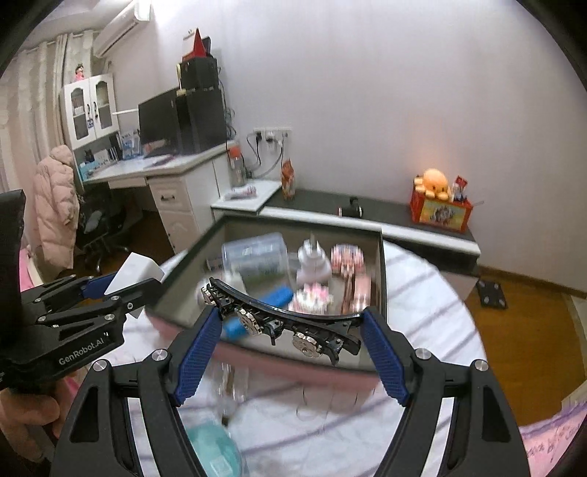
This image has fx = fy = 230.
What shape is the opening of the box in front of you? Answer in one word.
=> Rectangular
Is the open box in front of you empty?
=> No, it holds several items.
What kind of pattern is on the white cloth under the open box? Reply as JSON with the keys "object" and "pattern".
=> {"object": "white cloth", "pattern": "scattered grey marks"}
Depth reading at the point at (220,128)? Roughly is fine. Say it as you would aloud.
=> one hundred nineteen centimetres
Work out how far the spot near (279,319) is from the point at (333,85). Roughly is fine. Say it as you would aloud.
=> one hundred twenty-eight centimetres
